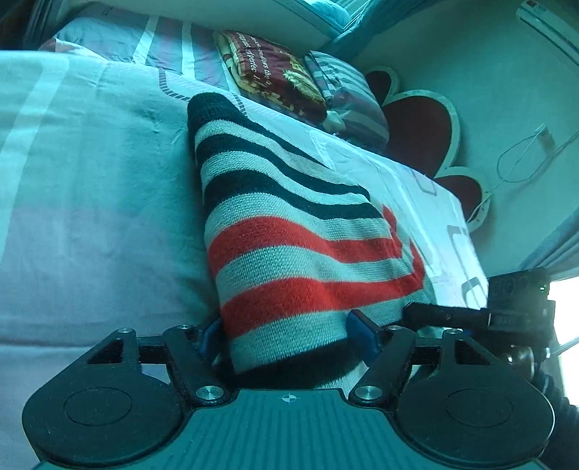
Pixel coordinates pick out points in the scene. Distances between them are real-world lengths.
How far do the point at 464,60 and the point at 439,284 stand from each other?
5.975 ft

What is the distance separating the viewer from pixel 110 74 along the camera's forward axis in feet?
0.565

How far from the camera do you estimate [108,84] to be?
0.552 feet

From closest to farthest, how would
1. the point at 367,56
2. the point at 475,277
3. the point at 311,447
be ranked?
1. the point at 311,447
2. the point at 475,277
3. the point at 367,56

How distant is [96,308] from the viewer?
11.0 centimetres

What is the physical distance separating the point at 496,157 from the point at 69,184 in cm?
176.6

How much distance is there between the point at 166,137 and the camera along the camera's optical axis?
0.190m

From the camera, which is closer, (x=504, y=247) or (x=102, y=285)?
(x=102, y=285)

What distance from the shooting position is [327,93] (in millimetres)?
1282

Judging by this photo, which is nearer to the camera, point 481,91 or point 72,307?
point 72,307

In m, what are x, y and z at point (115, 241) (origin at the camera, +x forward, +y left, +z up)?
(0.133, 0.103, 0.005)

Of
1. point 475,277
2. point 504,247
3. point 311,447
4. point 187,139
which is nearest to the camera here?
point 311,447

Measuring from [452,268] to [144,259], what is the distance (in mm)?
580

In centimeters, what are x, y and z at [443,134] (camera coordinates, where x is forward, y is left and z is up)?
(138.8, -94.1, 72.6)

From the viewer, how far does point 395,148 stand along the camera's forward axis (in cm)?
161.5

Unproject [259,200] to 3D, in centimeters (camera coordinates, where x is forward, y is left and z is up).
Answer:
(14.4, 1.8, 2.7)

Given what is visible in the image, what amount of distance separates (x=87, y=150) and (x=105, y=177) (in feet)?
0.097

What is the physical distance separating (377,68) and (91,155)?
2203 mm

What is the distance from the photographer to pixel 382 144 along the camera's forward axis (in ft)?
4.873

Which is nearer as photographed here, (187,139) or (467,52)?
(187,139)

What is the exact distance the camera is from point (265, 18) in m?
1.214

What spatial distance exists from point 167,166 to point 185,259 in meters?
0.076

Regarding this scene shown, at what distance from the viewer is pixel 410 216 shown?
47.7cm
